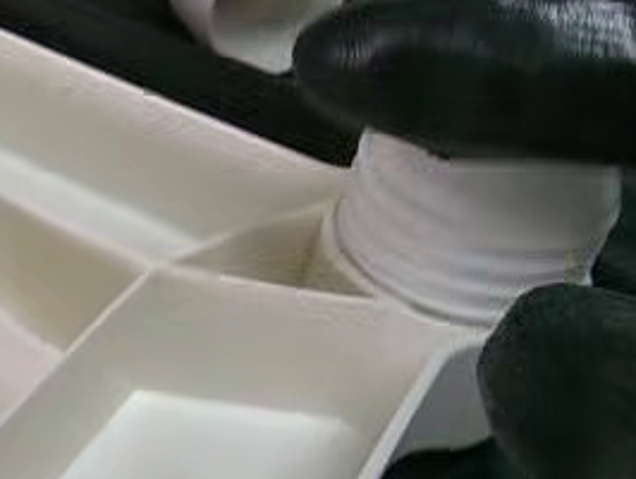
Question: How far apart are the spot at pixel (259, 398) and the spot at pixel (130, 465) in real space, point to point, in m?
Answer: 0.029 meters

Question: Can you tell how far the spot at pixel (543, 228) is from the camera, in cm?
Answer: 18.5 centimeters

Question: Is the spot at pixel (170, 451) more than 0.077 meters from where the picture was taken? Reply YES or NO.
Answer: YES

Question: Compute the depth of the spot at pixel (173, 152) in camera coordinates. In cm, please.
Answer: 20.8 centimeters

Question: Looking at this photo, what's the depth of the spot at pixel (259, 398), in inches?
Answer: 7.2 inches

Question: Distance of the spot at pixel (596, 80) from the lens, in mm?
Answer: 143 millimeters

